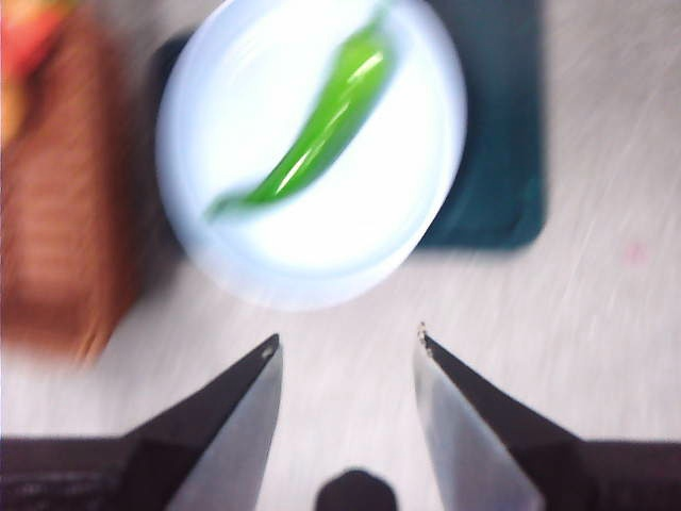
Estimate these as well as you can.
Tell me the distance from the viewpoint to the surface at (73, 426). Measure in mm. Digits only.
437
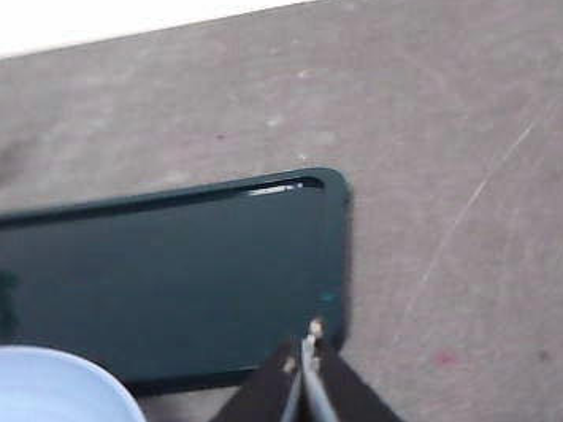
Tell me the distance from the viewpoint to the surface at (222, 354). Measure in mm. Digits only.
314
